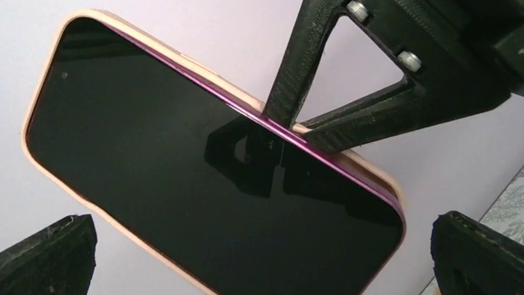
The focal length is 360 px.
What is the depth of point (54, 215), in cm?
38.4
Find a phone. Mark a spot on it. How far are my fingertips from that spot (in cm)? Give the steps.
Where the fingertips would meet: at (262, 233), depth ≈ 9.5 cm
Phone: at (267, 216), depth ≈ 13.2 cm
Forward = object depth - fingertip depth = 13.2 - 9.5 = 3.7 cm
Right of the fingertips ≈ 0.3 cm
Down from the fingertips ≈ 0.7 cm
Straight-line distance = √(forward² + right² + down²) = √(3.7² + 0.3² + 0.7²) = 3.8 cm
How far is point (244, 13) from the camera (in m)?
0.429
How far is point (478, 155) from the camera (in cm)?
52.7
